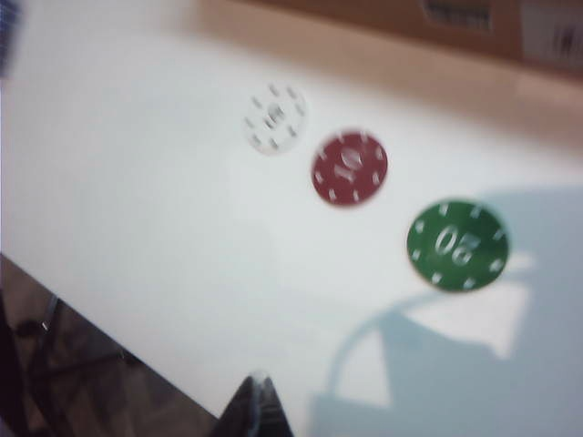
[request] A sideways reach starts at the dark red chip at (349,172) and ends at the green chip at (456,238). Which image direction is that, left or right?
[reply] right
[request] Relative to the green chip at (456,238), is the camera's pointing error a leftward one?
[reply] yes
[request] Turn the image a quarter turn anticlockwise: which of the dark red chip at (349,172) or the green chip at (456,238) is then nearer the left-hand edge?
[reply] the dark red chip
